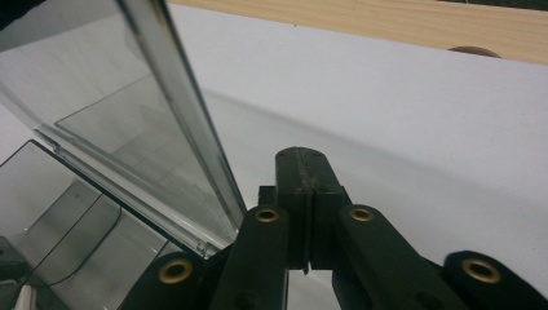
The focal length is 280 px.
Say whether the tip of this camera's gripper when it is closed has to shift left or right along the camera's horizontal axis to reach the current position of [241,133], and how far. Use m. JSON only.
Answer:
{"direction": "left", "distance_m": 0.032}

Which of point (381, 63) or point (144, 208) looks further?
point (381, 63)

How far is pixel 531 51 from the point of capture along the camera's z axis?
0.707 ft

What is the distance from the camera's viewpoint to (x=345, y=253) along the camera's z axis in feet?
0.22

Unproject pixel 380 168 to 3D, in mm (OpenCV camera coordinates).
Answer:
(64, 8, 167)

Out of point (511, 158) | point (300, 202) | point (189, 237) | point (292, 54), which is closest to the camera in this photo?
point (300, 202)

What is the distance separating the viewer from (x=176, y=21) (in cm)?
31.2

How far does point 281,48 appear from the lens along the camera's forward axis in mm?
248

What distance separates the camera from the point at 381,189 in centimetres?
16.0

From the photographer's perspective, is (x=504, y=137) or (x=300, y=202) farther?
(x=504, y=137)

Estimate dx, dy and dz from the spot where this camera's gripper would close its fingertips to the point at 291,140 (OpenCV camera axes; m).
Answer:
(0.003, -0.016, 0.079)

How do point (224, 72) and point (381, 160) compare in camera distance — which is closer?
point (381, 160)

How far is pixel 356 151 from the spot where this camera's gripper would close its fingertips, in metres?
0.08

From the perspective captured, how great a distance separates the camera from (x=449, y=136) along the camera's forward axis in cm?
16.9

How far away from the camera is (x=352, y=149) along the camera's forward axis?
0.584ft

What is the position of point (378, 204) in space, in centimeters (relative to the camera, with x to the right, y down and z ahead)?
(5.8, 2.8, 15.6)

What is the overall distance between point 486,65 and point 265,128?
15.7cm

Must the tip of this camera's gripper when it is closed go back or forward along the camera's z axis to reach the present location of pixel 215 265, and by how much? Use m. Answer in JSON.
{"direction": "back", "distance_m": 0.051}

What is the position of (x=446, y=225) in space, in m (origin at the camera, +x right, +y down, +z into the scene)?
(0.089, 0.036, 0.143)

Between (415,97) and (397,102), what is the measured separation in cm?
1.2

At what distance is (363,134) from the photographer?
18.2 centimetres

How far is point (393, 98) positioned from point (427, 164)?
0.176 feet

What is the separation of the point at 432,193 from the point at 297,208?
0.11m

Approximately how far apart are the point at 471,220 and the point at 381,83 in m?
0.11

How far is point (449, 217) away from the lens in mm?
145

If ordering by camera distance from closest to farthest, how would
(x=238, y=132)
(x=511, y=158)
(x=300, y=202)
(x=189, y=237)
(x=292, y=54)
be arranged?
(x=300, y=202) → (x=189, y=237) → (x=511, y=158) → (x=238, y=132) → (x=292, y=54)

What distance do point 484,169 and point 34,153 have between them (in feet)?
0.89
